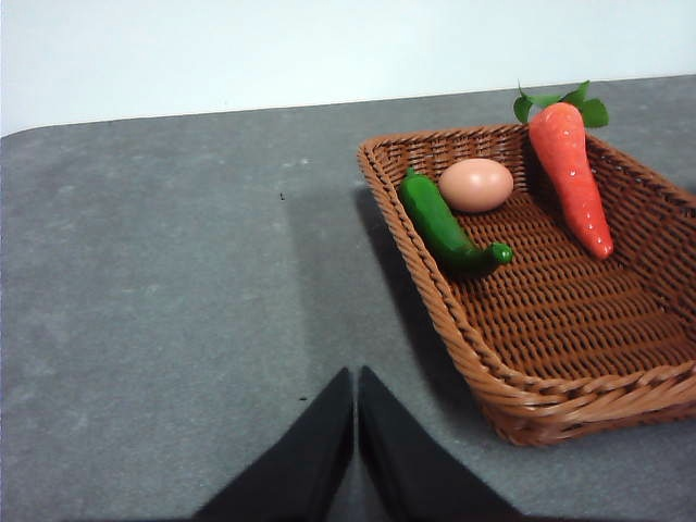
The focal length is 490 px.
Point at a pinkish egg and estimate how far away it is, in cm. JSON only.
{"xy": [477, 183], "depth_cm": 38.5}
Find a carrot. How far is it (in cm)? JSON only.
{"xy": [571, 175], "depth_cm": 37.0}
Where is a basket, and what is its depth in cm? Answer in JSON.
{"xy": [435, 315], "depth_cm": 22.8}
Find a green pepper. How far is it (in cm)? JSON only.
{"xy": [445, 225], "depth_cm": 34.1}
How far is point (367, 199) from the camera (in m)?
0.462
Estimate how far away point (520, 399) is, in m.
0.185
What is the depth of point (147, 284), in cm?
35.9
